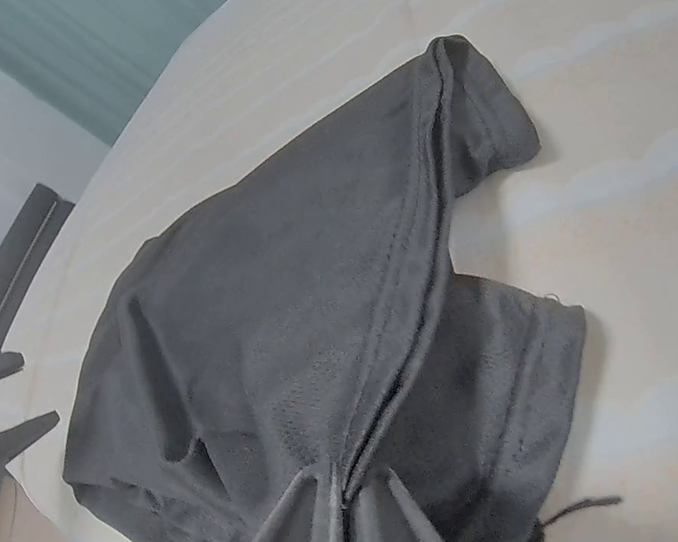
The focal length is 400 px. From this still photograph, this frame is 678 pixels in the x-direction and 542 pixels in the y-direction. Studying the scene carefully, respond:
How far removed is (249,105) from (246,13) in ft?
1.764

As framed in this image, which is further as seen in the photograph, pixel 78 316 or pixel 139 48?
pixel 139 48

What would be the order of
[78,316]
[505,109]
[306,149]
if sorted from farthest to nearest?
[78,316], [306,149], [505,109]

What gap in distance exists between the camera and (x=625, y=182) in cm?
11.2

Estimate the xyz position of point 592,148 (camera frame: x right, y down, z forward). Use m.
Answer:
(0.091, -0.043, 0.125)

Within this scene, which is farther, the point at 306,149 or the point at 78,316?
the point at 78,316

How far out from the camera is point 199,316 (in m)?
0.200

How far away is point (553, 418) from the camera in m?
0.090

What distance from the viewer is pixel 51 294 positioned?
587 millimetres

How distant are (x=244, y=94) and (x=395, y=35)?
20.7cm

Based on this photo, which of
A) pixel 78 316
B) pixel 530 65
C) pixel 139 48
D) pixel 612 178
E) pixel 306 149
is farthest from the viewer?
pixel 139 48

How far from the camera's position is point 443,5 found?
23.7 cm

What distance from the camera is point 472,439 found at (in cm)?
9.7

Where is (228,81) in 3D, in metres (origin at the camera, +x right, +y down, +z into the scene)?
(-0.146, -0.251, 0.486)

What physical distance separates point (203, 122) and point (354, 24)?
23.4 centimetres

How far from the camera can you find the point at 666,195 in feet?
0.331

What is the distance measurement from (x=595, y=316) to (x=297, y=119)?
24.1cm

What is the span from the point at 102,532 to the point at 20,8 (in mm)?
2481

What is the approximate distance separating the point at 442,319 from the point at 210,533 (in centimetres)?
11.8

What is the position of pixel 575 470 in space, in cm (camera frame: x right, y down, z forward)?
(6.0, 5.1, 8.6)

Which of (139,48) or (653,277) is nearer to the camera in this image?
(653,277)

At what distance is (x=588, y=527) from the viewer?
0.256ft

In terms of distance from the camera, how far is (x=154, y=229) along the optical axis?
1.203 ft
